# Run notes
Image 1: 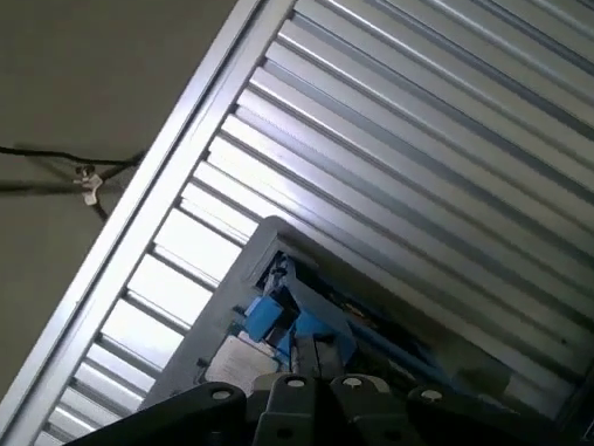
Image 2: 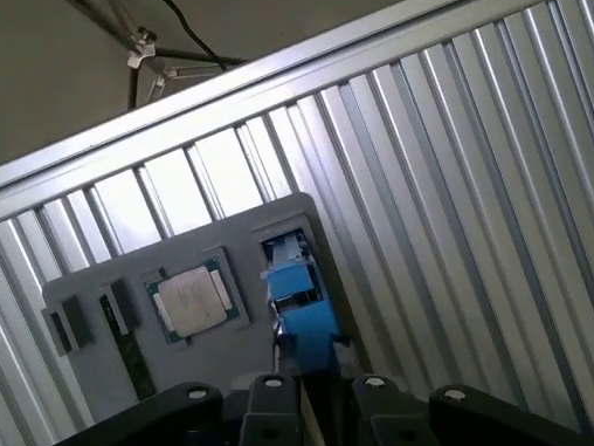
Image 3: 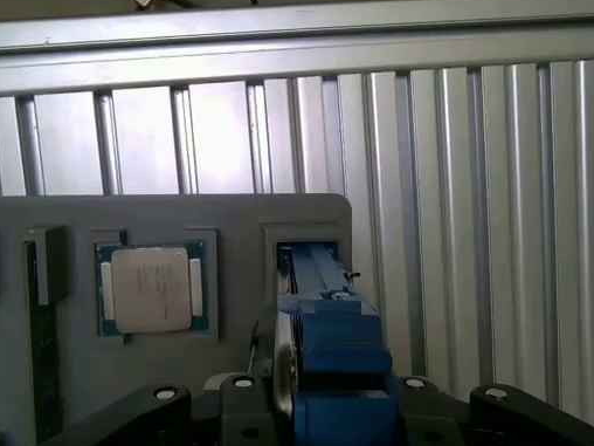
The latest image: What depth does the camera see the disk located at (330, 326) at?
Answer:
11.3 centimetres
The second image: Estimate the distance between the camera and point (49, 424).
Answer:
34.1 centimetres
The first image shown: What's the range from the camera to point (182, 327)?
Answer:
34.0 centimetres
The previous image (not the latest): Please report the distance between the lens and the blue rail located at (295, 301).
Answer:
18.0 centimetres
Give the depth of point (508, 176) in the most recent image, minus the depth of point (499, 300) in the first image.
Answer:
-8.4 centimetres
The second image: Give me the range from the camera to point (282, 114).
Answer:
32.7 centimetres
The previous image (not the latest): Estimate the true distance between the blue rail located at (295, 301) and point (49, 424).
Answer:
27.5 centimetres
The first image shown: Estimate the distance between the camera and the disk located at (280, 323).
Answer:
18.0 centimetres
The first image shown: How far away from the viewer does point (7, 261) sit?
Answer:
110.8 centimetres
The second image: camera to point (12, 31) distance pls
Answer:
104.1 centimetres
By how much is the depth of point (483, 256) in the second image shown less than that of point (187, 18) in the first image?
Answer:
73.0 centimetres
